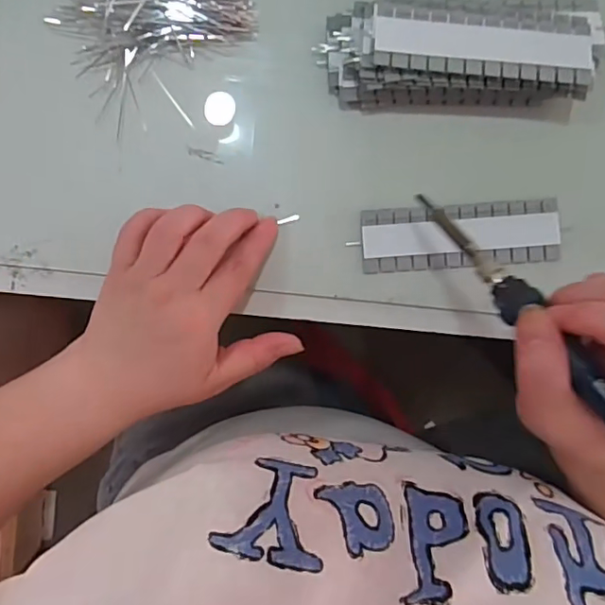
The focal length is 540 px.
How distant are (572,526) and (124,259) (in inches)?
10.94

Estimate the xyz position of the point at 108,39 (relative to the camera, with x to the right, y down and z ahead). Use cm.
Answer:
(-12.4, -16.8, 32.9)

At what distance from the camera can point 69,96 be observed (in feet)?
1.076

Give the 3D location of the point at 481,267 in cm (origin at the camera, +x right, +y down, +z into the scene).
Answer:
(9.3, -1.9, 29.6)

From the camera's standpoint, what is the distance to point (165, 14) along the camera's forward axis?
0.330 meters

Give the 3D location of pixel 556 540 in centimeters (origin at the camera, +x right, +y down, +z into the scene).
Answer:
(12.3, 11.6, 28.3)

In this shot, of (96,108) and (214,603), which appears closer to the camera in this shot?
(214,603)

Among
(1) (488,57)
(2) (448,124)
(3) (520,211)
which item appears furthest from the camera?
(2) (448,124)

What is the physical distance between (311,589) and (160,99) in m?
0.287

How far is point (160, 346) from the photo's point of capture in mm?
307

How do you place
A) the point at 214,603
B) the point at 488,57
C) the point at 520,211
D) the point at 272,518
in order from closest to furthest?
1. the point at 214,603
2. the point at 272,518
3. the point at 488,57
4. the point at 520,211

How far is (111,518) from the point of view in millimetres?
265

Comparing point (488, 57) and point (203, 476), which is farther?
point (488, 57)

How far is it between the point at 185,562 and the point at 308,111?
266 millimetres

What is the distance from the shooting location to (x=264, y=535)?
261mm

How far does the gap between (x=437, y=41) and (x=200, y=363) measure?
0.231 meters

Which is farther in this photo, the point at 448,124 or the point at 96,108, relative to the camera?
the point at 448,124

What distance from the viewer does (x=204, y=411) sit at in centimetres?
50.3

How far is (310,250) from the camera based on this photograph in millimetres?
354

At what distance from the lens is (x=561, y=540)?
11.17 inches

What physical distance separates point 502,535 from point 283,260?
0.193 meters

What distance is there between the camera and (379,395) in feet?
3.273

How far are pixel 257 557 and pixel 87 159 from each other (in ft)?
0.827
